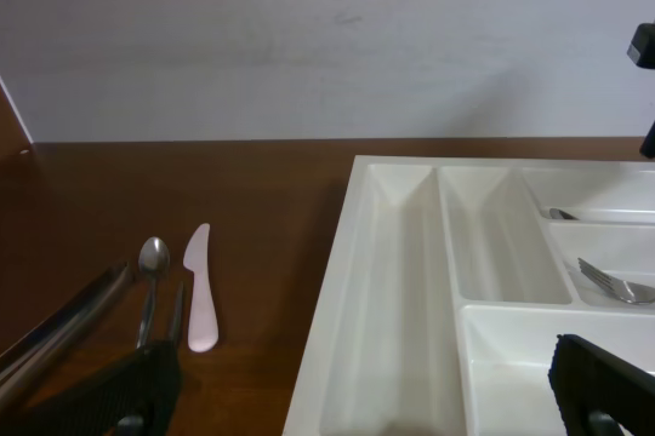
- forward fingertip travel left to the fork seen at [632, 292]: 0.202 meters
- closer to gripper tips (the spoon seen at [153, 258], the knife seen at [204, 332]): the knife
- sideways offset of the fork seen at [632, 292] from fingertips: right by 0.226 meters
